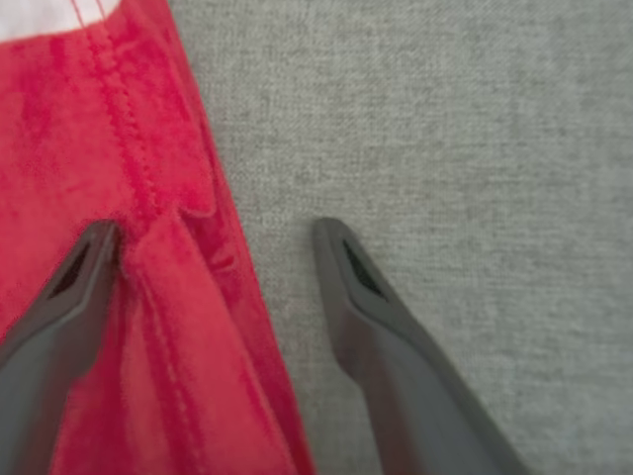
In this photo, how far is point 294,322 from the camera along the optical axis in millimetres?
94

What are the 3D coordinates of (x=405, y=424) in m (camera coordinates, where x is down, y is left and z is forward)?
(0.024, -0.011, 0.069)

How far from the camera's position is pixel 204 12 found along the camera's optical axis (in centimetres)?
10.3

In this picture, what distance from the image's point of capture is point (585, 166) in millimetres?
107

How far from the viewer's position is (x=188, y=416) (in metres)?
0.085

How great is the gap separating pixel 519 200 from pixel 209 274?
6.0 cm

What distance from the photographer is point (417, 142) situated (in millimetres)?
103

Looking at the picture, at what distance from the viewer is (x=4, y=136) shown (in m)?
0.092

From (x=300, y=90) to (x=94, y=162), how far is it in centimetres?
4.5

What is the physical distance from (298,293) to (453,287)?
0.028 m

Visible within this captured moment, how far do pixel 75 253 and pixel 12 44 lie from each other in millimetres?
55

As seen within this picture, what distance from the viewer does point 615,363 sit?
0.102 metres

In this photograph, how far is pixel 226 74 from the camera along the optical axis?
0.329 feet

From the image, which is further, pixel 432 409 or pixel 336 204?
pixel 336 204

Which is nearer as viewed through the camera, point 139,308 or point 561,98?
point 139,308

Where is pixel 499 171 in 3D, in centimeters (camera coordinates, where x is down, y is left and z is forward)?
(-1.3, -3.4, 10.4)

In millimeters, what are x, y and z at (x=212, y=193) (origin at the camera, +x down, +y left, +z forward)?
(-9, 20, 95)

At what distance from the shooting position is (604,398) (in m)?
0.101

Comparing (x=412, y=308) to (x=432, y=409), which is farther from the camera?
(x=412, y=308)

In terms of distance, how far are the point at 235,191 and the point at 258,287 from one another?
0.063 feet

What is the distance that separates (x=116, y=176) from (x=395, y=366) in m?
0.061
